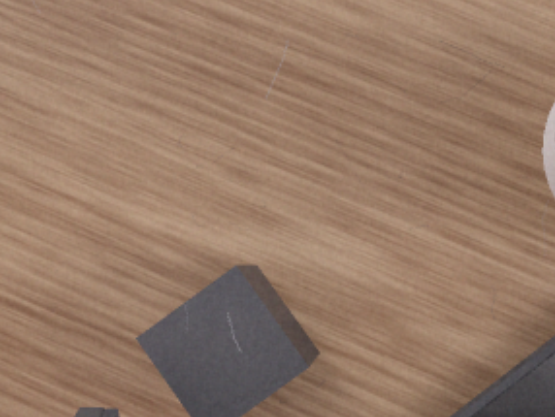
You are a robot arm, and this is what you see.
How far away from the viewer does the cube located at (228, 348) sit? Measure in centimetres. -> 16.2 cm.
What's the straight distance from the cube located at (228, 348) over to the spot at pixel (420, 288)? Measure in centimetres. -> 5.1 cm.
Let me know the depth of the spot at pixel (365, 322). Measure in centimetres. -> 18.5 cm.
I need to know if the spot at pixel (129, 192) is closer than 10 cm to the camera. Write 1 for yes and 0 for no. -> 0
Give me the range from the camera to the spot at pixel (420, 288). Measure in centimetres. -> 18.3 cm.
